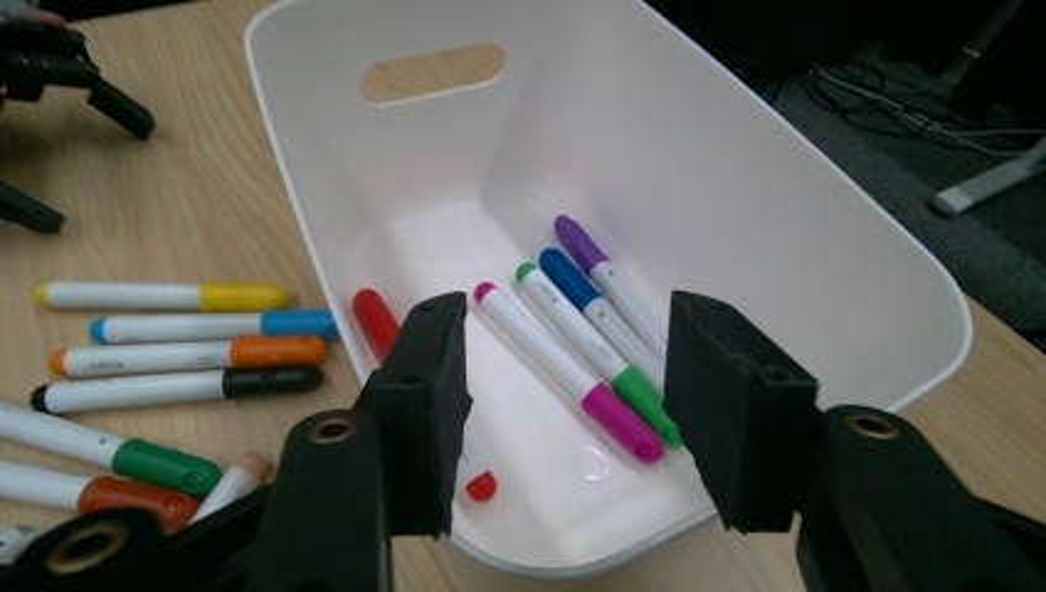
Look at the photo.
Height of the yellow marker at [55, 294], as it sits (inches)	0.7
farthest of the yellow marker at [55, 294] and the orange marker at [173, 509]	yellow marker
